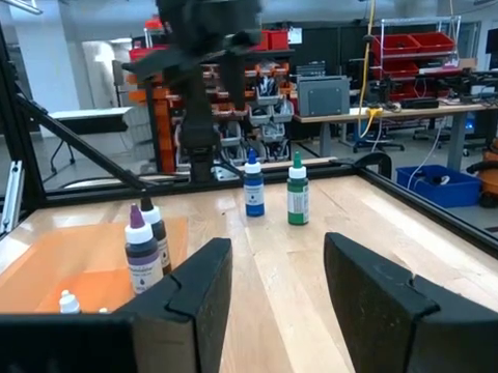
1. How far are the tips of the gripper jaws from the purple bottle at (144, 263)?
29.0 cm from the fingertips.
